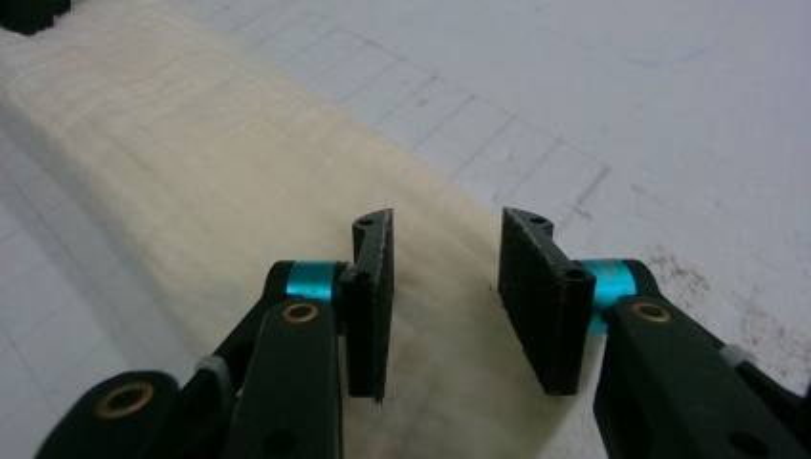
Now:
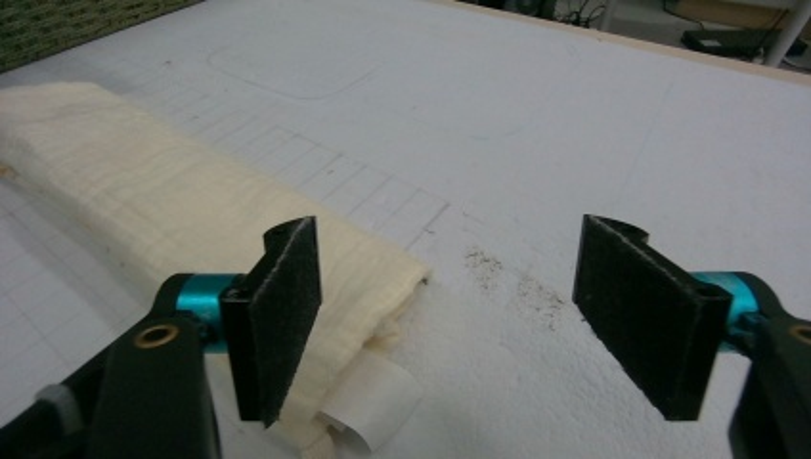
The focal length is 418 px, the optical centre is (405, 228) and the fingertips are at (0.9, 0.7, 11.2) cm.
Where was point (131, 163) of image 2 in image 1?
[129, 74]
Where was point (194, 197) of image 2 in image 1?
[227, 138]
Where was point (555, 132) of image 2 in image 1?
[762, 61]
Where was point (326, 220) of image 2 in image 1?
[422, 181]
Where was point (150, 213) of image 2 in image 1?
[157, 162]
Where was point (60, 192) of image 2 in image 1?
[24, 116]
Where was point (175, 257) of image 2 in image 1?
[199, 251]
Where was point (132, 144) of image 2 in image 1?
[138, 45]
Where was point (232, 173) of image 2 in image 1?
[282, 97]
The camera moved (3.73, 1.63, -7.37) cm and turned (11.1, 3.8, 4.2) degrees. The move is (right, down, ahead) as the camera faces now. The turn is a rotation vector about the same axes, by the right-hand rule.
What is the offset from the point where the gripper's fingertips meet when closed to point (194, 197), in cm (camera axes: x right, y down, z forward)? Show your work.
Same point in image 1: (227, 138)
Lens distortion: small
With the camera's turn undone = (227, 138) rotated by (-11.1, -3.8, -4.2) degrees = (194, 233)
Shift in y = 233 - 197 = 36 px
Pixels from centre = 233 - 228 = 5 px
Depth = (focal length * move down - pixels from centre * move ahead) / shift = (418 * 1.63 - 5 * (-7.37)) / 36 = (681.34 - (-36.85)) / 36 = 718.19 / 36 = 19.9 cm
Right of the camera = (x - centre x) * depth / focal length = (194 - 405) * 19.9 / 418 = -10.0 cm
Down from the camera = (y - centre y) * depth / focal length = (197 - 228) * 19.9 / 418 = -1.5 cm
From the fingertips = (right, down, depth) - fingertips = (-10.0, -1.5, 19.9) - (0.9, 0.7, 11.2) = (-10.9, -2.2, 8.7) cm
If I closed now, would that point be between the fingertips? no
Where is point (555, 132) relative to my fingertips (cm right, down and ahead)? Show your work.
Same point in image 1: (762, 61)
Lens distortion: small
With the camera's turn undone = (762, 61) rotated by (-11.1, -3.8, -4.2) degrees = (689, 133)
Shift in x = 689 - 555 = 134 px
Pixels from centre = 689 - 405 = 284 px
Depth = (focal length * move right - pixels from centre * move ahead) / shift = (418 * 3.73 - 284 * (-7.37)) / 134 = (1559.14 - (-2093.08)) / 134 = 3652.22 / 134 = 27.3 cm
Right of the camera = (x - centre x) * depth / focal length = (555 - 405) * 27.3 / 418 = 9.8 cm
Down from the camera = (y - centre y) * depth / focal length = (132 - 228) * 27.3 / 418 = -6.3 cm
From the fingertips = (right, down, depth) - fingertips = (9.8, -6.3, 27.3) - (0.9, 0.7, 11.2) = (8.9, -7.0, 16.1) cm
If I closed now, would that point be between the fingertips? no
